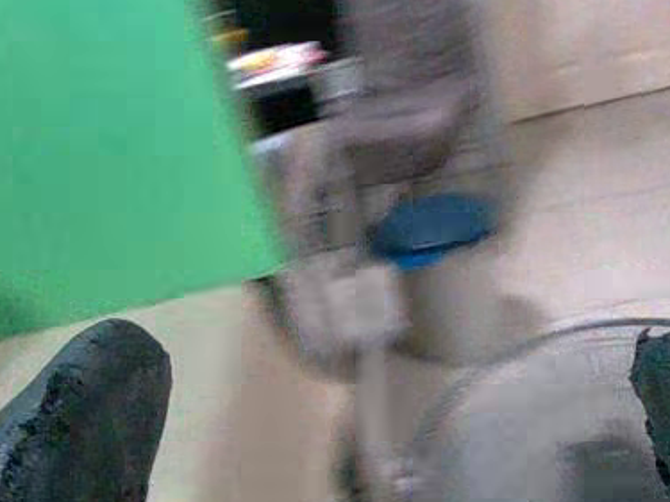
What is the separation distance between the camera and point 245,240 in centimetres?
51.5

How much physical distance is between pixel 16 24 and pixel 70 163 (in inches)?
3.60

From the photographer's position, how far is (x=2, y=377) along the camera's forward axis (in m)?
0.51

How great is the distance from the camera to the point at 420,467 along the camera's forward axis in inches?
27.78

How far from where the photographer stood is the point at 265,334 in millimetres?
524

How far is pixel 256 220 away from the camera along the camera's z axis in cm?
50.8

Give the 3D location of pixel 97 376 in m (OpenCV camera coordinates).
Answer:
(-0.027, 0.014, 0.081)

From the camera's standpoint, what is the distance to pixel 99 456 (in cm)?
7.6

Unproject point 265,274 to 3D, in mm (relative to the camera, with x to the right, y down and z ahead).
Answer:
(-50, 17, 525)

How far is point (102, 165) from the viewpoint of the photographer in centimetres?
50.1

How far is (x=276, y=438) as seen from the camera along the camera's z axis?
0.49m

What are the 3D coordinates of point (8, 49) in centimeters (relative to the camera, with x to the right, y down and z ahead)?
(-20.7, -12.8, 47.4)

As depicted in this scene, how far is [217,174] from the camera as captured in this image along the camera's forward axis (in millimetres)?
497
